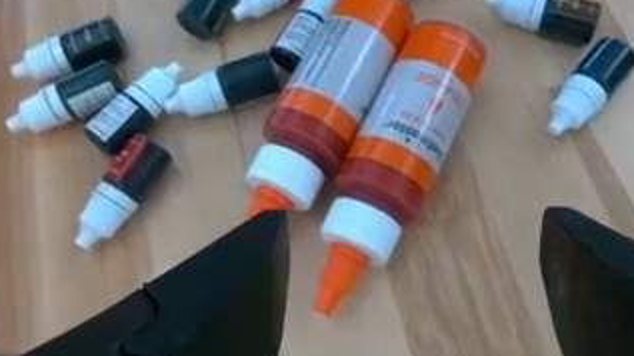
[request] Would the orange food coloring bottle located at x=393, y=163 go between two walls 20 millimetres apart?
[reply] No
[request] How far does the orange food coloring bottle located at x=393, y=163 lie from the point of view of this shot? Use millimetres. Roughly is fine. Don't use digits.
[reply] Two hundred thirty-three millimetres
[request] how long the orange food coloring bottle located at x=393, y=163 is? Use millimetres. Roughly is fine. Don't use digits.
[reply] One hundred nineteen millimetres
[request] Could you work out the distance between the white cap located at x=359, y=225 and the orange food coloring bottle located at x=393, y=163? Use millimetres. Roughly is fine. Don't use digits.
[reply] Twenty-five millimetres
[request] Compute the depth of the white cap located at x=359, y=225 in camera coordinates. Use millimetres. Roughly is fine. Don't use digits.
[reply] Two hundred twenty-seven millimetres
